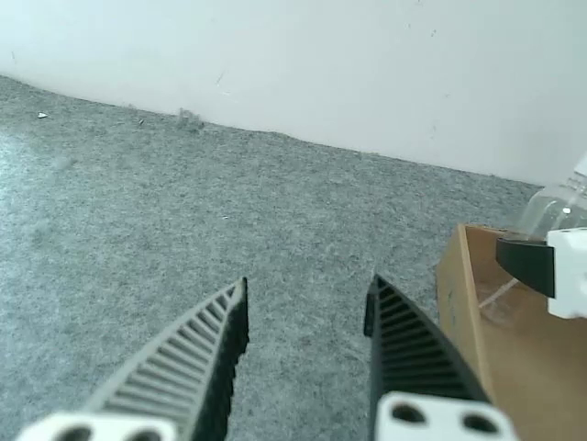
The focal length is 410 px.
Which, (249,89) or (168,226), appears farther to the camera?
(249,89)

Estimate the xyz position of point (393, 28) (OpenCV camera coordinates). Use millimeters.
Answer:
(92, -179, 384)

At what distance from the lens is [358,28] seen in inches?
15.35

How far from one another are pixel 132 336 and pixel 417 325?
22.2cm

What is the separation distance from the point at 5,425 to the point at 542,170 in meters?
0.51

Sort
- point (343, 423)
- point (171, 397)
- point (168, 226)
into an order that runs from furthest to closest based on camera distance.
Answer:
point (168, 226) → point (343, 423) → point (171, 397)

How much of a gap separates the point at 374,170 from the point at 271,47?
16.5 cm

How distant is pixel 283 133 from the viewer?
1.569 ft

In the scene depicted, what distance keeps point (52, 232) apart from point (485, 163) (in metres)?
0.43

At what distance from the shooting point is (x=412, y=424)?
74 millimetres

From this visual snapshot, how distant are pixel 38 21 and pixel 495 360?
54.6cm

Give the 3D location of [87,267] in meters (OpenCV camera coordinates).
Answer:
(-0.155, 0.034, 0.312)

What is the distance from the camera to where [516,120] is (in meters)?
0.42

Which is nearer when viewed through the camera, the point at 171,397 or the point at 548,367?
the point at 171,397

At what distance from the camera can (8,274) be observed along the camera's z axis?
0.30 m

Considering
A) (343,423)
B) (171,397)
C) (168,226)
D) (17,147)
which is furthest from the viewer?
(17,147)

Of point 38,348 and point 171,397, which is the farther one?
point 38,348

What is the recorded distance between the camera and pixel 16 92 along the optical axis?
1.616 ft

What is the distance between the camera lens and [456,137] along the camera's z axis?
1.449ft

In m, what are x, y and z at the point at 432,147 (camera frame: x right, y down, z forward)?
(0.152, -0.083, 0.454)

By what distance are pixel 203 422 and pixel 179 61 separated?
1.435 ft

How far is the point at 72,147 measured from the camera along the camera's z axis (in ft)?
1.40

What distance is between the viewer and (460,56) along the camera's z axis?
38.9 cm
